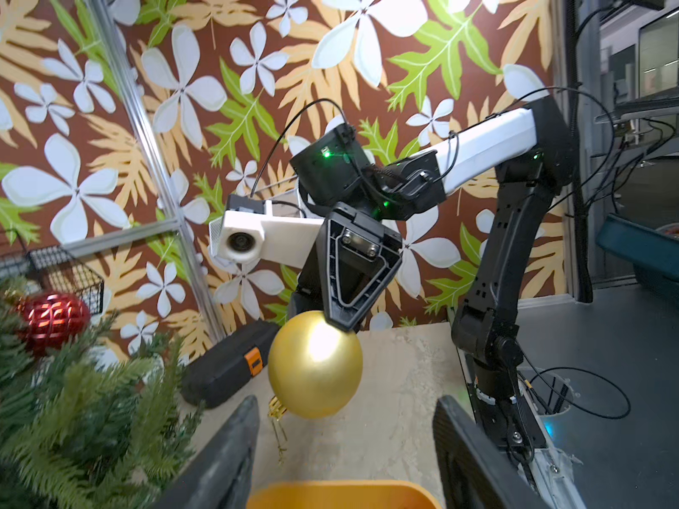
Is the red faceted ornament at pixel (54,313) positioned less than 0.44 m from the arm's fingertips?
Yes
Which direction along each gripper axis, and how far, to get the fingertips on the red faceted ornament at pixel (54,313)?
Left by 0.249 m; down by 0.065 m; forward by 0.131 m
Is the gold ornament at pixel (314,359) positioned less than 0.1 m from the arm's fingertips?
Yes
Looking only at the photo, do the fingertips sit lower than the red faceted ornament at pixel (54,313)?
Yes
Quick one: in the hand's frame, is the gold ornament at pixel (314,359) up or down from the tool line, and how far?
Down by 0.032 m
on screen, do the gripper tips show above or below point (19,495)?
Above
